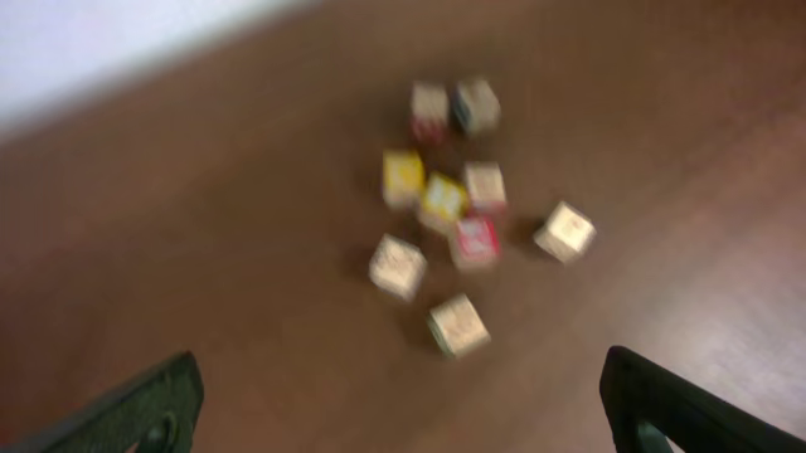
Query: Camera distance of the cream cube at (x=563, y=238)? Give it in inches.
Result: approximately 13.0in
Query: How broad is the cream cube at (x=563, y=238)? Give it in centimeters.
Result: approximately 3.7cm
